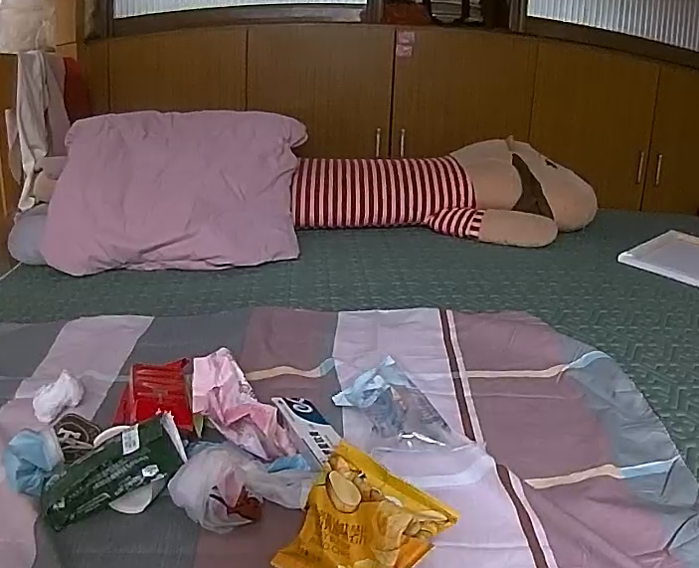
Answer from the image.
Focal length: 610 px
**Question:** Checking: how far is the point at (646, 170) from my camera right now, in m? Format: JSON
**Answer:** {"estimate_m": 1.651}

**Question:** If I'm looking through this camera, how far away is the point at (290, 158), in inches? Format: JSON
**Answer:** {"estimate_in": 50.0}

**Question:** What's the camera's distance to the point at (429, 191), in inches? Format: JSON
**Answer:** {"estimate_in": 51.5}

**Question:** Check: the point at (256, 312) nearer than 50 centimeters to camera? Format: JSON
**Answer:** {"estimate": false}

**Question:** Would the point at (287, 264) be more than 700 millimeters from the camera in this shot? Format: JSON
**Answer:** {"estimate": true}

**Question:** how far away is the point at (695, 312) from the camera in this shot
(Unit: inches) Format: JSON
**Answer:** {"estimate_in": 36.6}

